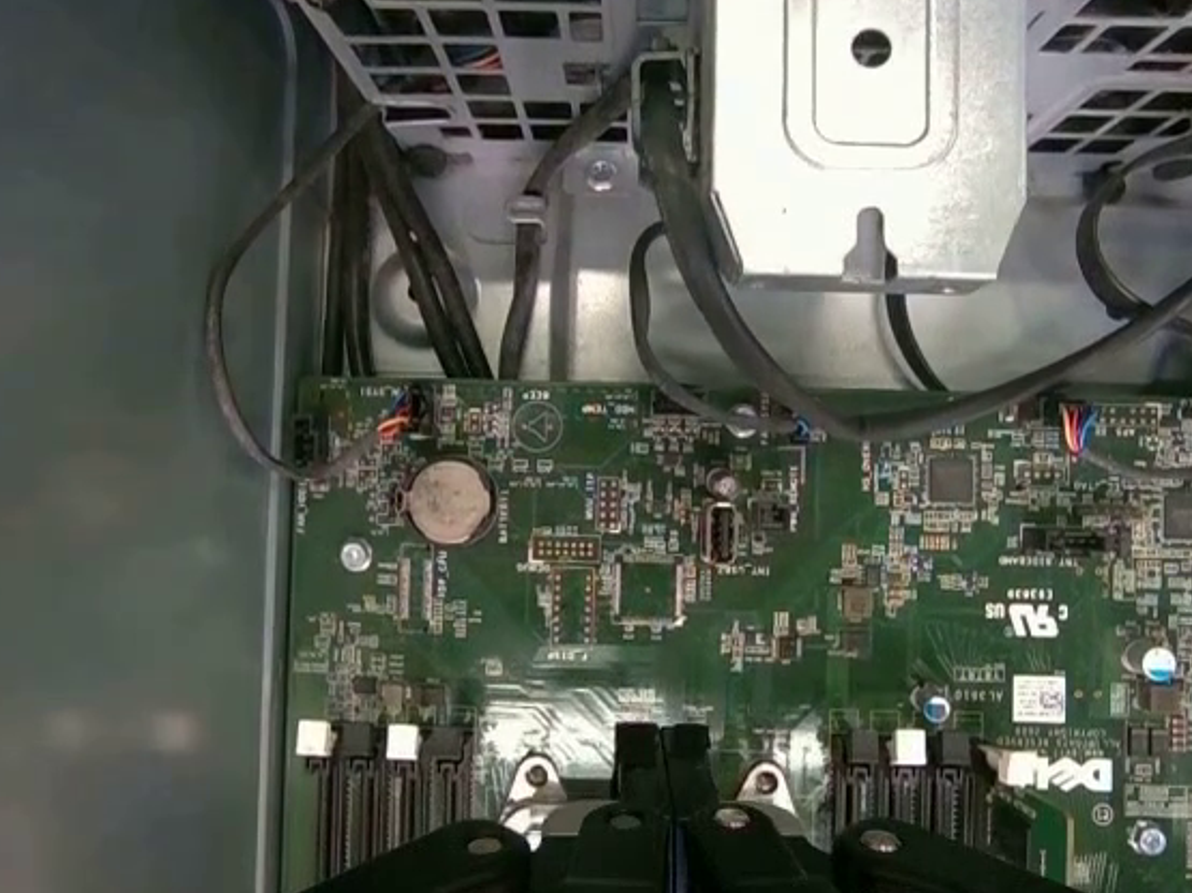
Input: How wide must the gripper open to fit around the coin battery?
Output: approx. 0.8 inches
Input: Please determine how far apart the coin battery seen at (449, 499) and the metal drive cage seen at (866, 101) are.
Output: approx. 5.0 inches
